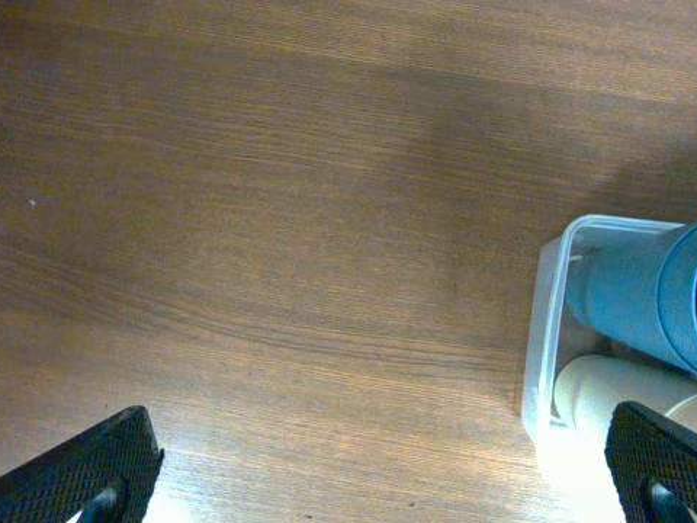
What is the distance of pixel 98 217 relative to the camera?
1.494 ft

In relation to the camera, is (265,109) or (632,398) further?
(265,109)

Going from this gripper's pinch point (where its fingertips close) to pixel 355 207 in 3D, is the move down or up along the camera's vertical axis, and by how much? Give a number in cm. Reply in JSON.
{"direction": "up", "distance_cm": 8.3}

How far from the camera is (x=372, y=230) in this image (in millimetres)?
423

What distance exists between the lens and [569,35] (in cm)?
41.1

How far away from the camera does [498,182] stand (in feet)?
1.350

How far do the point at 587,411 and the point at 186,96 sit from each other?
0.429m

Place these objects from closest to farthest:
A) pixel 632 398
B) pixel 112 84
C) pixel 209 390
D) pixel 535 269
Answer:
pixel 632 398 → pixel 535 269 → pixel 209 390 → pixel 112 84

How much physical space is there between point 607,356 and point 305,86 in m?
0.360

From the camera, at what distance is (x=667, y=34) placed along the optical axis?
40.0 cm

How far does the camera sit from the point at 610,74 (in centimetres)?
40.5

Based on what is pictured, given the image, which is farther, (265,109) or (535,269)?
(265,109)

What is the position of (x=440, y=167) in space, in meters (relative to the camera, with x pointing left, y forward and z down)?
(-0.083, 0.419, -0.084)

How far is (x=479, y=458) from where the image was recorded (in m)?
0.400

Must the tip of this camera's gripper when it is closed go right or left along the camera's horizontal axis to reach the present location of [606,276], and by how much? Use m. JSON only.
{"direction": "right", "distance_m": 0.162}

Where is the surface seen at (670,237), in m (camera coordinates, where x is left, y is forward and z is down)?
(-0.173, 0.239, -0.013)

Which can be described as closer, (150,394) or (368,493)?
(368,493)

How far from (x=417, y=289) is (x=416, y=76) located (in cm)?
19.5

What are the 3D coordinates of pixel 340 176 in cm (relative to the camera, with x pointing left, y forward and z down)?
(0.6, 42.9, -7.7)

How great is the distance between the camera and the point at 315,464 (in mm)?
418

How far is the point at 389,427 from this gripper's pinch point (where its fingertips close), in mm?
337

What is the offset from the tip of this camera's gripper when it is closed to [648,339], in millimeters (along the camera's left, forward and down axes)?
(-153, 143, 8)

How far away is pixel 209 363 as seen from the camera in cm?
43.5

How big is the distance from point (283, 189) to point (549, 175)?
0.239 metres

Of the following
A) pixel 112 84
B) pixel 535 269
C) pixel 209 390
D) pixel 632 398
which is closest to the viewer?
pixel 632 398

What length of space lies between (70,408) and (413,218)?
356 millimetres

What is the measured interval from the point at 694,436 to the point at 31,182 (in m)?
0.539
